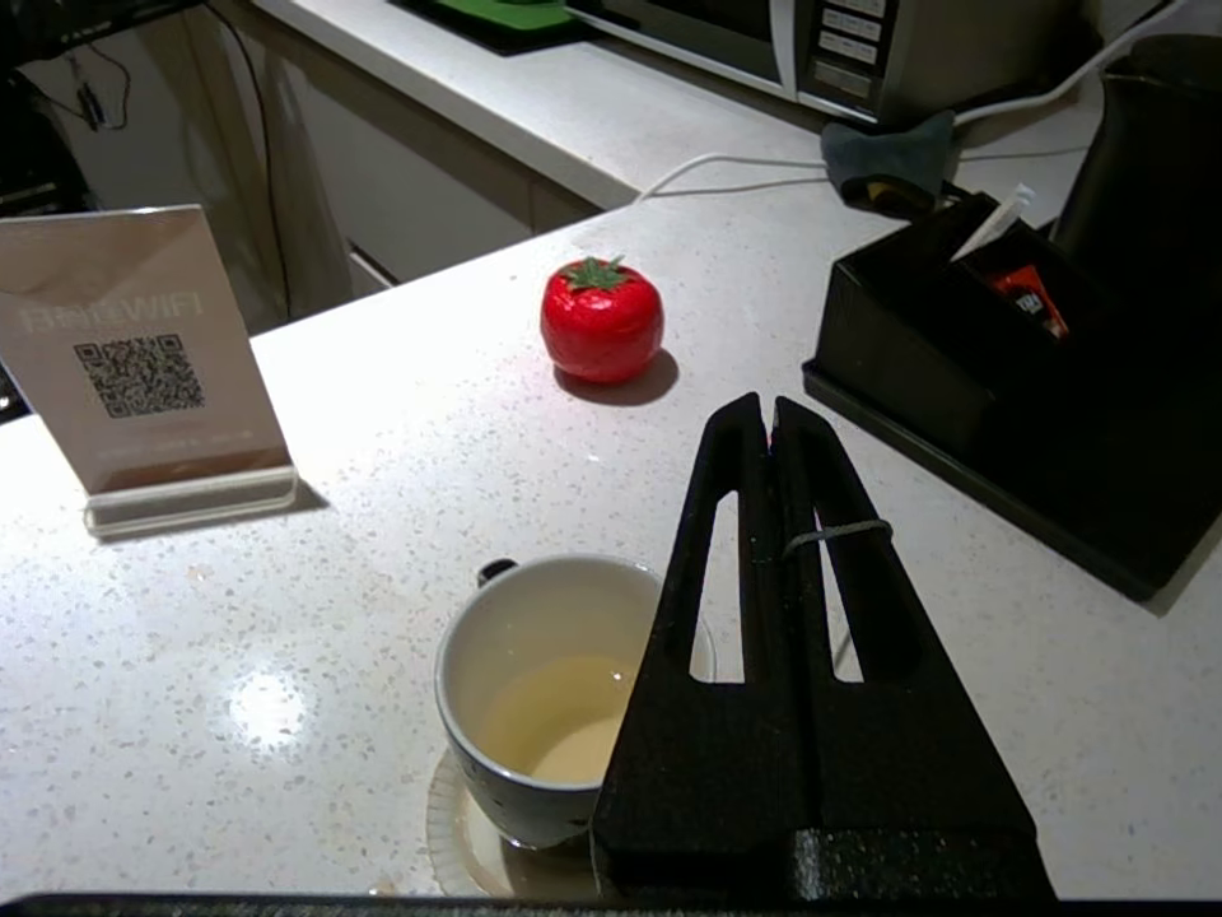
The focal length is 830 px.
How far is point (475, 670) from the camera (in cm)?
28.6
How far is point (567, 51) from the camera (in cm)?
98.4
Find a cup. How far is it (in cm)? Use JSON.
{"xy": [545, 641], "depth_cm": 30.7}
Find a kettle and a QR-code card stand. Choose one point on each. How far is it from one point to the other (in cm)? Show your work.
Kettle: pixel (1218, 103), depth ≈ 45.9 cm
QR-code card stand: pixel (98, 297), depth ≈ 36.0 cm
Offset across the image ≈ 57.0 cm
Depth offset = 45.9 - 36.0 = 9.9 cm
Total distance = √(offset across the image² + depth offset²) = √(57.0² + 9.9²) = 57.9 cm
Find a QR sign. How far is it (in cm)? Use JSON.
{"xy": [138, 367], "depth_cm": 38.6}
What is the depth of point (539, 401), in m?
0.51
